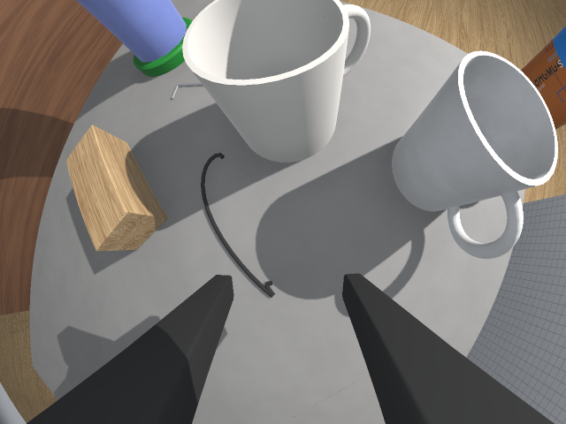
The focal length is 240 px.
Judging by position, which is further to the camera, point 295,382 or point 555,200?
point 555,200

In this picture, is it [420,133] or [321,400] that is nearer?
[420,133]

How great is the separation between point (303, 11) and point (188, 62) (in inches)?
3.26

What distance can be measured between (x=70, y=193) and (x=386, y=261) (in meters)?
0.379

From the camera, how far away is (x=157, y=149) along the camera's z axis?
22.1 cm

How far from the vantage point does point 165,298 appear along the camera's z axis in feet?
0.668

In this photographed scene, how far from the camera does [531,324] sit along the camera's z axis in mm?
240

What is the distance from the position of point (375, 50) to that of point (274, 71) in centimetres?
11.2

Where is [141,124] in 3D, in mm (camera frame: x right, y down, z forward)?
(-158, -98, 228)

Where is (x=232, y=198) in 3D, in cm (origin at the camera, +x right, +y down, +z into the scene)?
(-4.3, -1.2, 20.4)

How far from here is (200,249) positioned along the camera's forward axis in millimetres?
203

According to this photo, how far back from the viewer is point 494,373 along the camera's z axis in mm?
266

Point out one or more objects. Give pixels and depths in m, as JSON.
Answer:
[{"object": "hex key", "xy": [181, 85], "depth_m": 0.224}, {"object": "block", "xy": [112, 193], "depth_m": 0.157}, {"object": "mug", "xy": [274, 48], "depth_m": 0.161}]

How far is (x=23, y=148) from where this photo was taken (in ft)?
0.900

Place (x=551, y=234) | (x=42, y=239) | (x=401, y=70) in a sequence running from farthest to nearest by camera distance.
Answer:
1. (x=551, y=234)
2. (x=42, y=239)
3. (x=401, y=70)

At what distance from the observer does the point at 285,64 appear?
18.2 centimetres

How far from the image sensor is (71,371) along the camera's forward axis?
0.709ft

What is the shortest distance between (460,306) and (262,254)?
0.609 feet
